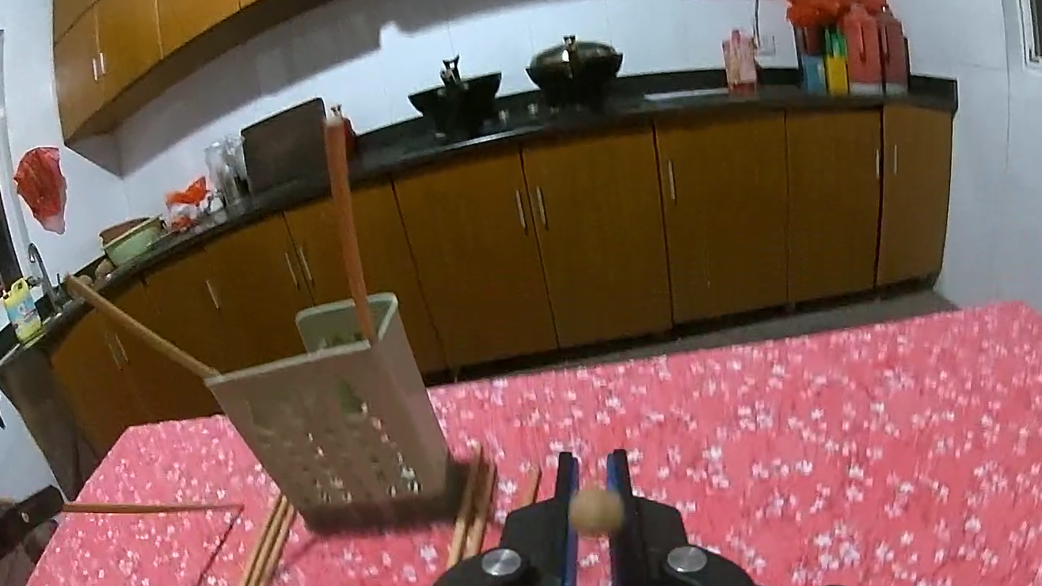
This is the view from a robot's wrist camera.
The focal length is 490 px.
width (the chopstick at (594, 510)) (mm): 11
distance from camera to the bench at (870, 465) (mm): 290
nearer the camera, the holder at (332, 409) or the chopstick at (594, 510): chopstick
